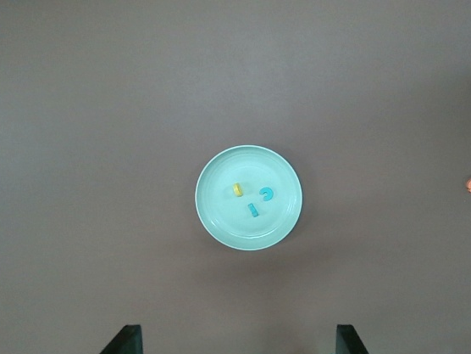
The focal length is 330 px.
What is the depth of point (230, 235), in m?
0.638
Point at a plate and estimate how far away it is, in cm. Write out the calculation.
Pixel: (252, 221)
Edges: (195, 197), (301, 197)
Size in pixels = 301 - 195 = 106 px
Actual size ≈ 19.8 cm
Depth = focal length * actual size / size in pixels = 330 * 19.8 / 106 = 61.6 cm
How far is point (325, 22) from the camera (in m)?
0.565
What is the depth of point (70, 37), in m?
0.576
